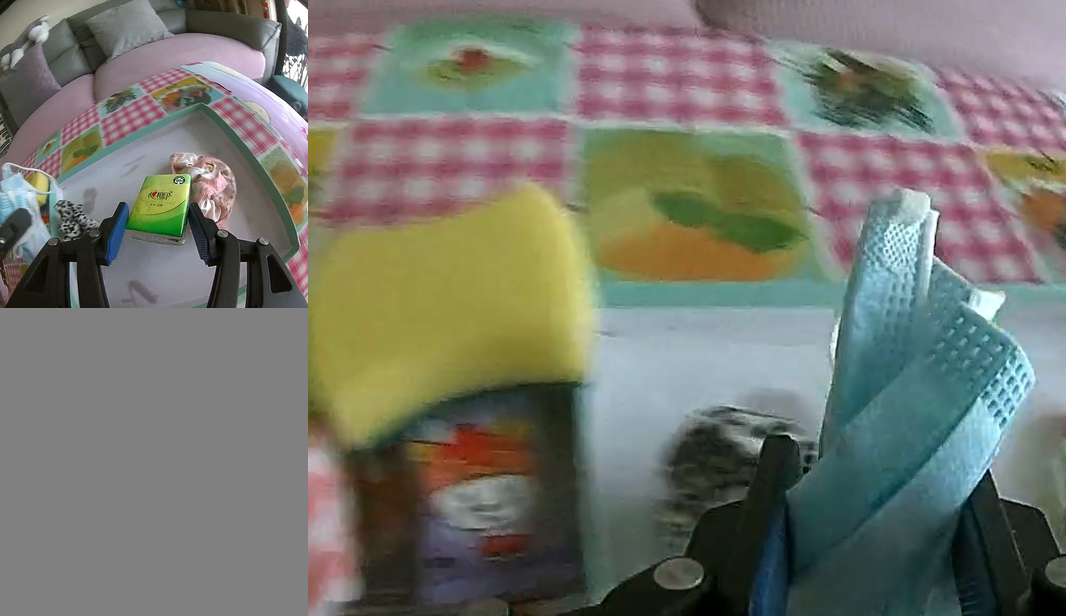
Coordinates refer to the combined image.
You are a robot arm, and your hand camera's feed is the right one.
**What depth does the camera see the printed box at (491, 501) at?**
about 19.1cm

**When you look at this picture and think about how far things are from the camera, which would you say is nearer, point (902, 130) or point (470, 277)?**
point (470, 277)

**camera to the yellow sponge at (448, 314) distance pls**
about 18.1cm

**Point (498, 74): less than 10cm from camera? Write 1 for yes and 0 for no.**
0

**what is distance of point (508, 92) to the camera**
about 32.3cm

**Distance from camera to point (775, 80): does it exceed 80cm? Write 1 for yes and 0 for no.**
0

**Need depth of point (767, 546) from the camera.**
about 8.7cm

